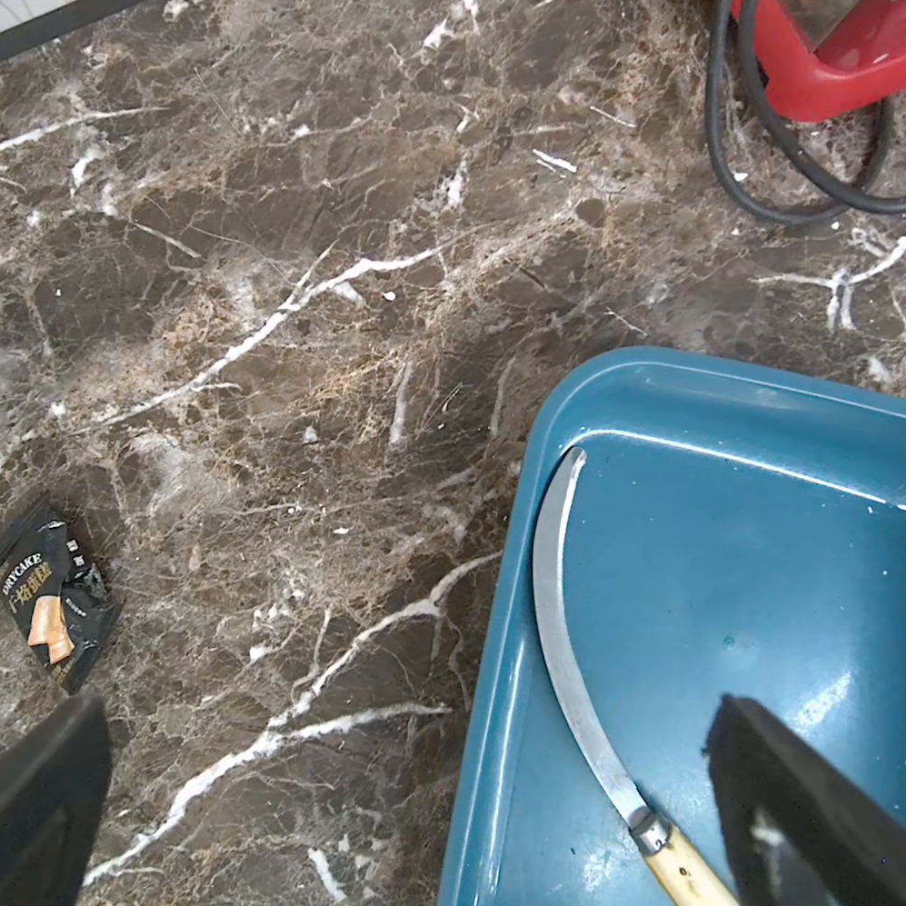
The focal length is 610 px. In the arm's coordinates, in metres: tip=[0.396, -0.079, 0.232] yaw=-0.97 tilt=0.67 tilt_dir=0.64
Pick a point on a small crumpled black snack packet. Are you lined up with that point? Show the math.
Small crumpled black snack packet: at (46, 594)
Going straight down, the gripper lands at: (425, 578)
Error right in the picture ~ -0.182 m
Error up in the picture ~ -0.006 m
Picture right, in the arm's axes = (cos(yaw), sin(yaw)) = (cos(-0.97), sin(-0.97)) = (0.565, -0.825)
Picture up, in the arm's axes = (-sin(yaw), cos(yaw)) = (0.825, 0.565)
Move = error right * picture right + error up * picture up = -0.182 * (0.565, -0.825) + (-0.006) * (0.825, 0.565) = (-0.108, 0.147) m
Target = tip + move = (0.396, -0.079) + (-0.108, 0.147) = (0.288, 0.068) m
Length of the move = sqrt((-0.108)**2 + 0.147**2) = 0.182 m
Lined up (within 0.02 m)? 0.182 >= 0.02, so no
